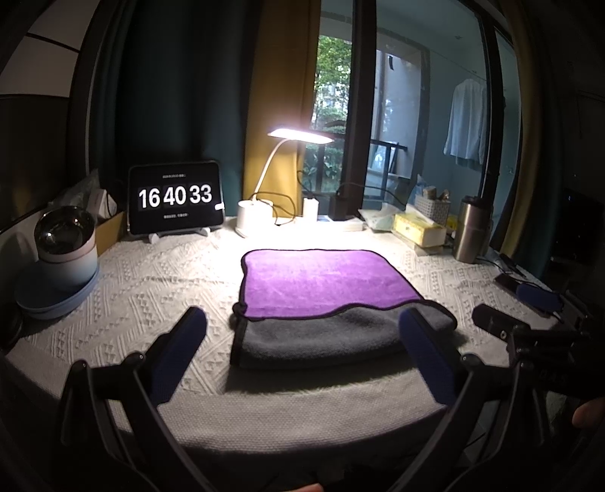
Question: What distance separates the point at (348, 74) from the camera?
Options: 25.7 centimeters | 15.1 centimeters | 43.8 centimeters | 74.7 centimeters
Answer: 74.7 centimeters

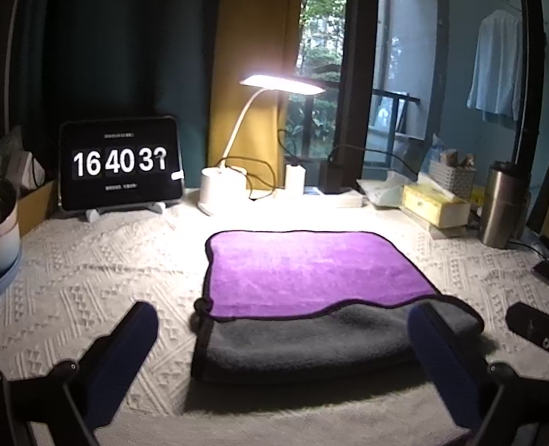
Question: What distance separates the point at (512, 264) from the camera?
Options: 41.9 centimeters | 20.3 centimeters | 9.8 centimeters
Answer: 41.9 centimeters

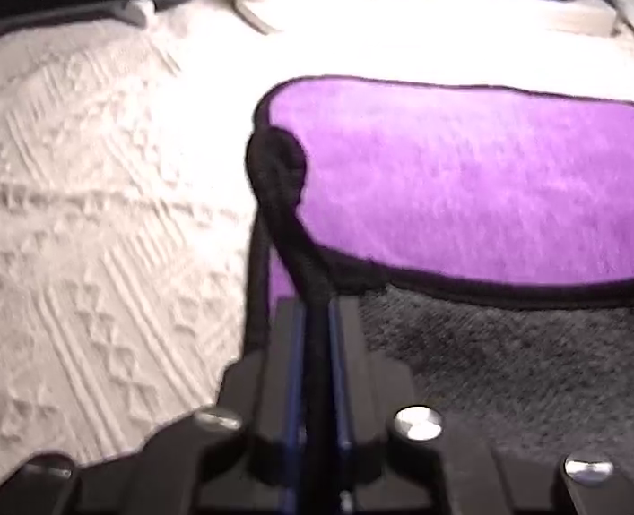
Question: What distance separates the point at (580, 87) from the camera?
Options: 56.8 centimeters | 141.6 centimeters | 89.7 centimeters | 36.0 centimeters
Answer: 36.0 centimeters

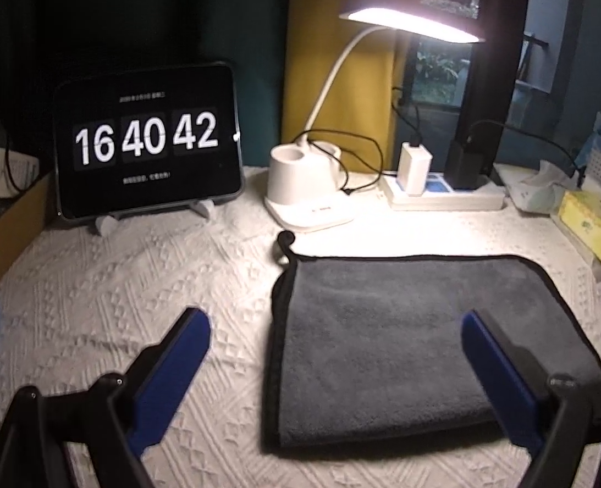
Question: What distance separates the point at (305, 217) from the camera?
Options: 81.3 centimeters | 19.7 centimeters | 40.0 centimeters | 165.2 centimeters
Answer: 40.0 centimeters

